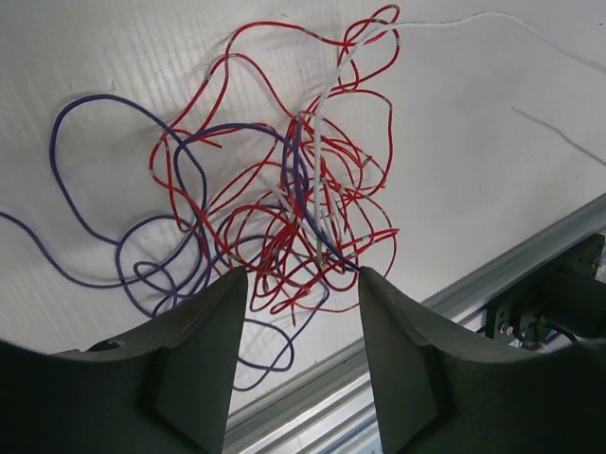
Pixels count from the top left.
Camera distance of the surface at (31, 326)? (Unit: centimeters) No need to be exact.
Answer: 17
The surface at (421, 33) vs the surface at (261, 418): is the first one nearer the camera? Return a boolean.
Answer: True
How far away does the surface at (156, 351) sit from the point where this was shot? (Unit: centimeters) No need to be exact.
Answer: 7
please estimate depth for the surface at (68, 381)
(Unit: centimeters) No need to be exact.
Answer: 4
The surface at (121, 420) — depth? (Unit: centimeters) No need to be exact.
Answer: 6
